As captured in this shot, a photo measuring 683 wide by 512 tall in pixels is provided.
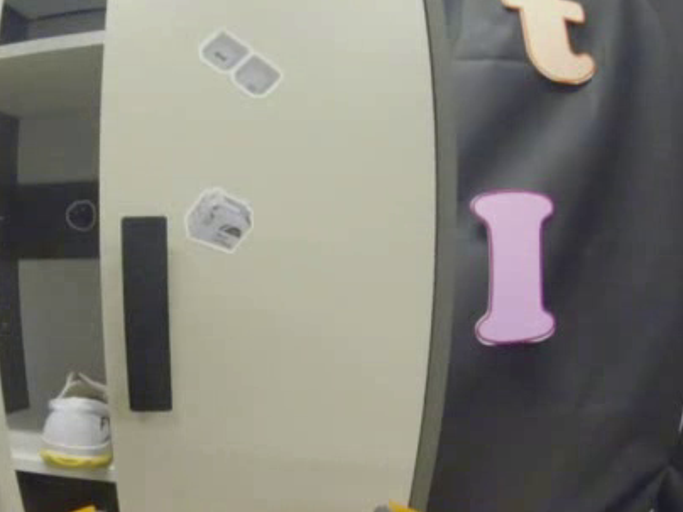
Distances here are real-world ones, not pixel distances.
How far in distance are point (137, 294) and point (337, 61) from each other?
238mm

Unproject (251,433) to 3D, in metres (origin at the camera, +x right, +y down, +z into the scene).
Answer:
(-0.064, 0.148, 0.373)

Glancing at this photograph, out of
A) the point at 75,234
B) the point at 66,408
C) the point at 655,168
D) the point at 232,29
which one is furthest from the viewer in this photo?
the point at 655,168

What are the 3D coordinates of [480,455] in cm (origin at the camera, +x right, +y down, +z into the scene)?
(29.8, 44.2, 100.0)

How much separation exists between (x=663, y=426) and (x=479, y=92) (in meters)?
0.89

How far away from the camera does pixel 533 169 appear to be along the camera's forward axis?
39.25 inches

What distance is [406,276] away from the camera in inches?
16.10

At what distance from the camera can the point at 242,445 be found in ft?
1.22

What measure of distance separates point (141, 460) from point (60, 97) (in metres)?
0.50

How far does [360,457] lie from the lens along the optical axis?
1.333ft

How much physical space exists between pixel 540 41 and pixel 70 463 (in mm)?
1139

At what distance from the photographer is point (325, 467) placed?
0.40 m

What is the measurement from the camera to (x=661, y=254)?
992mm

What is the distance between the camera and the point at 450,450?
99.6 centimetres

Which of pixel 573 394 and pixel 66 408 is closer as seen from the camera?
pixel 66 408

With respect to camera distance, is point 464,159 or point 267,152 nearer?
point 267,152

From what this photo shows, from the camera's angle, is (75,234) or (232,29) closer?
(232,29)

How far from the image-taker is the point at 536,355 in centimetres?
100.2

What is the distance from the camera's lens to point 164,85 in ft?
1.09

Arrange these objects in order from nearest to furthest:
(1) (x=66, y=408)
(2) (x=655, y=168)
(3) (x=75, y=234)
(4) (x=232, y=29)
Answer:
(4) (x=232, y=29), (1) (x=66, y=408), (3) (x=75, y=234), (2) (x=655, y=168)

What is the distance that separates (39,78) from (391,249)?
41.8 cm

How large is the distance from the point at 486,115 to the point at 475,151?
86mm

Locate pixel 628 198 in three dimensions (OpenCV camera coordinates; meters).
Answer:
(0.595, -0.145, 0.993)
